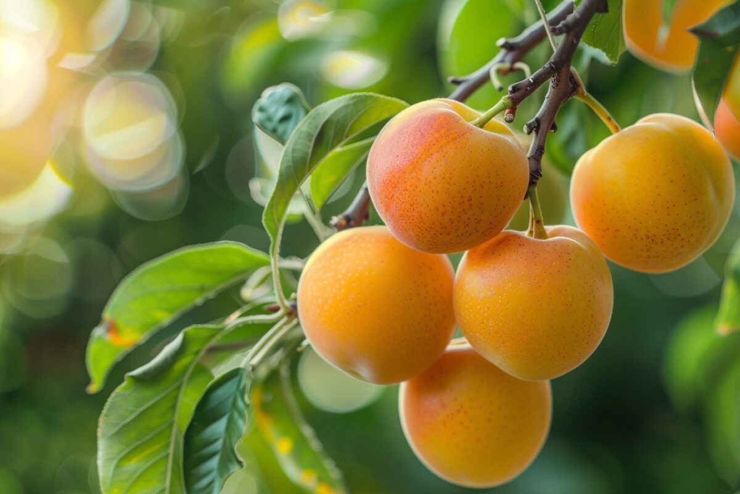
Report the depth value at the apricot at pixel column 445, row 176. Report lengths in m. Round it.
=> 0.26 meters
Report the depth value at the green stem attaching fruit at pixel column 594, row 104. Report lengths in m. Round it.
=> 0.30 meters
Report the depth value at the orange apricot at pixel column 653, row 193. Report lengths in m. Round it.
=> 0.29 meters
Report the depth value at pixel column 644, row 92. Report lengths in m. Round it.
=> 0.44 meters
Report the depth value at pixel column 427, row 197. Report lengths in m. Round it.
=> 0.26 meters
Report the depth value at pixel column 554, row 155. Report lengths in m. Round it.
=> 0.40 meters
